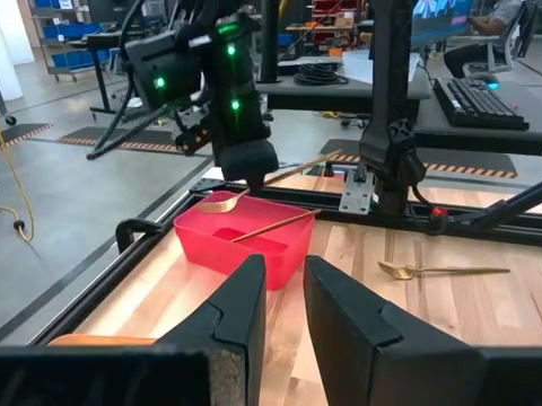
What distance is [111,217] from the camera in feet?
7.696

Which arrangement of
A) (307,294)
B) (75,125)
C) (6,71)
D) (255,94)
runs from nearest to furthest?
(307,294), (255,94), (75,125), (6,71)

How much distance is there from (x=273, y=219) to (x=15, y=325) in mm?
1572

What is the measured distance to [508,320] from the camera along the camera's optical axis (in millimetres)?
447

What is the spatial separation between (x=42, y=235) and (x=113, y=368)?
2.557 meters

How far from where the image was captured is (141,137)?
3.682m

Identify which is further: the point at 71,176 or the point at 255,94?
the point at 71,176

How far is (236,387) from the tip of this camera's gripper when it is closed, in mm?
66

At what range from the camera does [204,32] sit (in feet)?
1.180

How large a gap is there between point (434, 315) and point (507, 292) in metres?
0.115

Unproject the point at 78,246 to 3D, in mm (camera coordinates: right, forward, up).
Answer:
(-1126, 2067, -254)

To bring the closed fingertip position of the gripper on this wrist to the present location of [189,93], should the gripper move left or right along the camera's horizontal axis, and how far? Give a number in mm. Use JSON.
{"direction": "left", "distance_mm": 92}

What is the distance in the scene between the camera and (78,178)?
2.887m

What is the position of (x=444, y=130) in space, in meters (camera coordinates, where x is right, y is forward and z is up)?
(0.410, 0.890, 0.173)

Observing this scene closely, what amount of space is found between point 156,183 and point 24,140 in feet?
6.606

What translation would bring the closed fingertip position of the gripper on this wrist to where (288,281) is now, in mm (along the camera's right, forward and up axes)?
(19, 406, -90)

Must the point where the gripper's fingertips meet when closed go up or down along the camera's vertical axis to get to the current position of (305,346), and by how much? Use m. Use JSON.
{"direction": "down", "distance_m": 0.144}

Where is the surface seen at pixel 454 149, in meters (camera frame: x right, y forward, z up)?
(0.441, 0.905, 0.129)

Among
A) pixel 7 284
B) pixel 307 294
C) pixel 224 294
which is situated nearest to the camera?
pixel 224 294

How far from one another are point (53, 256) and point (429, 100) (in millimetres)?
1999

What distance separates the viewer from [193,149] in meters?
0.433

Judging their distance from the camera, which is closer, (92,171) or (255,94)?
(255,94)

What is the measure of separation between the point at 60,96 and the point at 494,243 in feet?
19.479

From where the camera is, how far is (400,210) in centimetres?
63.2

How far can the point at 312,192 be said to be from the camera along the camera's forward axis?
715 mm

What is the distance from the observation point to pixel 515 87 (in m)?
1.192

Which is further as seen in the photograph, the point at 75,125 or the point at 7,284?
the point at 75,125
